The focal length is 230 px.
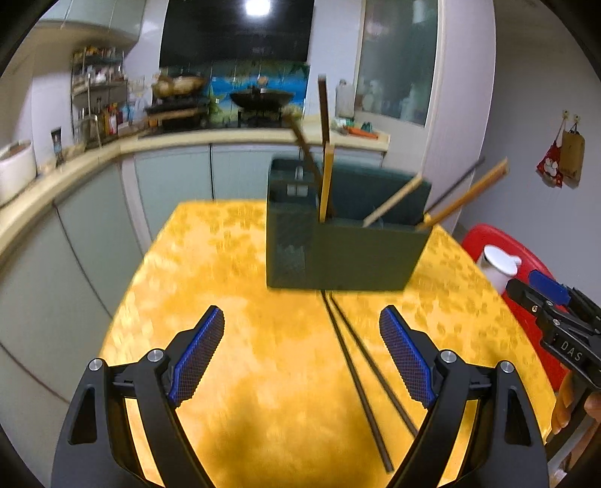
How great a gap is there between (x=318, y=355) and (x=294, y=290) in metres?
0.103

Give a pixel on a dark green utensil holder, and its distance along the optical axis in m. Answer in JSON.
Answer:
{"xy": [338, 255], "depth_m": 0.279}

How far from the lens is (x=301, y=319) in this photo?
0.914 feet

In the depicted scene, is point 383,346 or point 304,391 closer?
point 304,391

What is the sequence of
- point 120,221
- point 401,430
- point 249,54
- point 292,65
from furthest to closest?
point 292,65 → point 249,54 → point 120,221 → point 401,430

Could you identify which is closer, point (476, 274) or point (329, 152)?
point (329, 152)

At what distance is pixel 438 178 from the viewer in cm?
74.0

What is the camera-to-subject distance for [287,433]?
0.164 metres

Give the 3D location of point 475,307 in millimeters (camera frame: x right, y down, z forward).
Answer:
(304, 100, 307)

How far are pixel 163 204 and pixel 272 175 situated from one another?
0.919m

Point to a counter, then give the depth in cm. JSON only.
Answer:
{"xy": [233, 262], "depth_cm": 35.1}

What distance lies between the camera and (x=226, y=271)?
33.4 cm

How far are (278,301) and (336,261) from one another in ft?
0.301

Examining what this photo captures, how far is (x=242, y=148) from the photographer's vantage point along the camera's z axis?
2.745 feet

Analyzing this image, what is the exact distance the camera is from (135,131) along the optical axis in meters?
0.887

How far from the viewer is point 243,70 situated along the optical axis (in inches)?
40.62

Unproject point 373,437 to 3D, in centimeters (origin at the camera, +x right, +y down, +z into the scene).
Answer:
(7.1, 18.2, 16.0)

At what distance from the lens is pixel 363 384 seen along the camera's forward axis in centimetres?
21.1

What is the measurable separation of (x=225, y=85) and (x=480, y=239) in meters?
1.496
